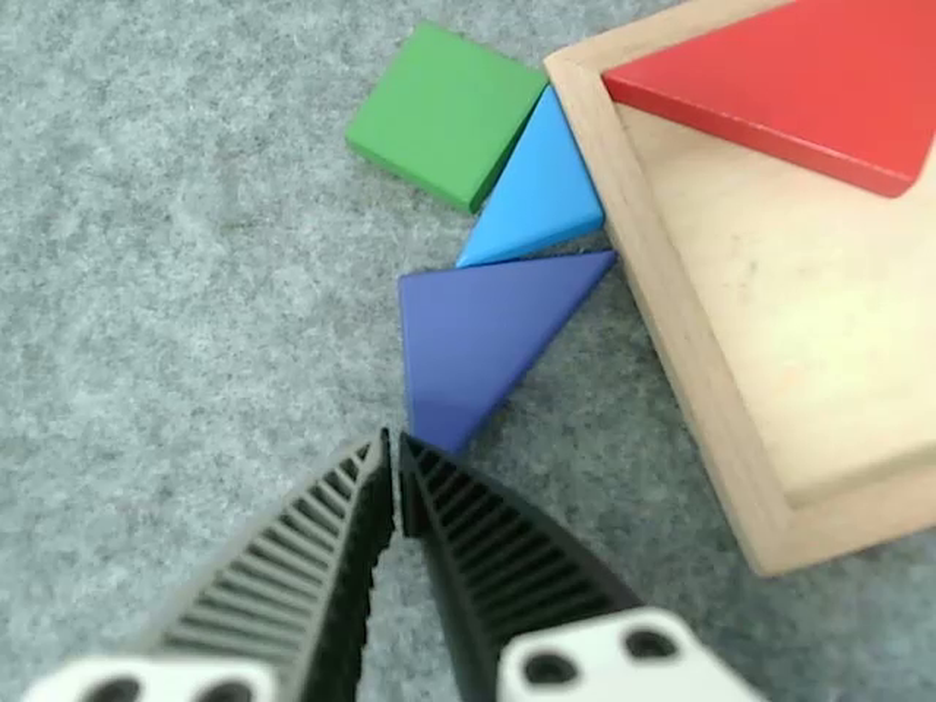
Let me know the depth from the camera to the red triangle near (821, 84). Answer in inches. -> about 5.5 inches
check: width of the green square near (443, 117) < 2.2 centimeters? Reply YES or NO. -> NO
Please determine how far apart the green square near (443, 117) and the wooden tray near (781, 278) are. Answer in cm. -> about 8.1 centimeters
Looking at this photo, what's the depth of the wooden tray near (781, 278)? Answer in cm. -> about 13.9 centimeters
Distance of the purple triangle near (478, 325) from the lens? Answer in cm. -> about 13.9 centimeters
